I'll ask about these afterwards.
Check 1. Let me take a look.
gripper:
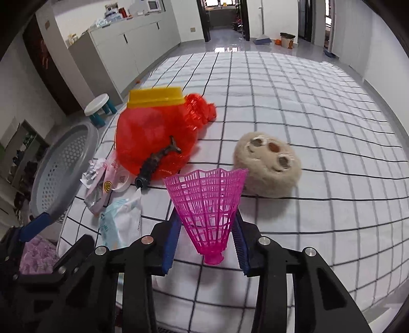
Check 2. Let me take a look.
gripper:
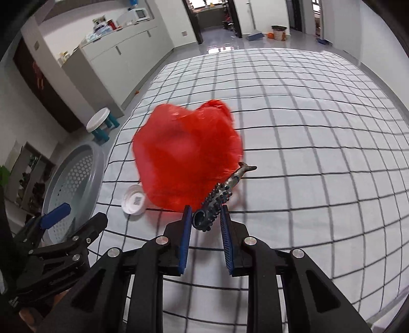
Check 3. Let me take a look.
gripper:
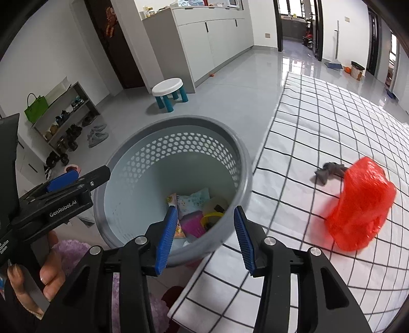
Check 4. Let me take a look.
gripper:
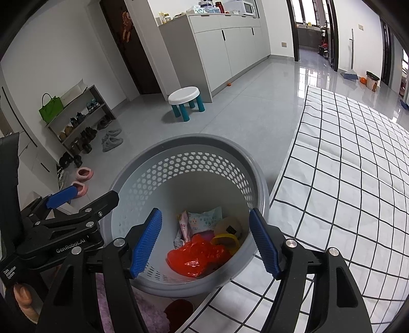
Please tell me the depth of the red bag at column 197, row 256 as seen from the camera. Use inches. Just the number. 11.0
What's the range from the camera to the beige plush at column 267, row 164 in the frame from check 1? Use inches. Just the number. 5.3
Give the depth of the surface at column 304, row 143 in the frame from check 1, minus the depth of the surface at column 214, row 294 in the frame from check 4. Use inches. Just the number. 1.9
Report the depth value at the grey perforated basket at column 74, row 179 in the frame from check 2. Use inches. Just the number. 13.4
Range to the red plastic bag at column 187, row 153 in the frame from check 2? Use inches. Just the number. 5.2
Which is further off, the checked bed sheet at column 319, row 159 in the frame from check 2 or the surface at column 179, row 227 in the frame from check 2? checked bed sheet at column 319, row 159 in the frame from check 2
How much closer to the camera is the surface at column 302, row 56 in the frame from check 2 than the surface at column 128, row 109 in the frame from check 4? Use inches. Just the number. 59.9
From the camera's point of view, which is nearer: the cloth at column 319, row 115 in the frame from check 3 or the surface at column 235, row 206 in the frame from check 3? surface at column 235, row 206 in the frame from check 3
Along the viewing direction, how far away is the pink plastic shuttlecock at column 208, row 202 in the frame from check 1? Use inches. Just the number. 3.7
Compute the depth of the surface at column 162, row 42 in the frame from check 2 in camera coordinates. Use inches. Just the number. 70.9
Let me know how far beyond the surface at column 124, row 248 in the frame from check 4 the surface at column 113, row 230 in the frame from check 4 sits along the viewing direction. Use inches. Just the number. 5.8
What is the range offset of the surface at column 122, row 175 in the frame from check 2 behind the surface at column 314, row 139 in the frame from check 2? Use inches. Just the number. 2.1
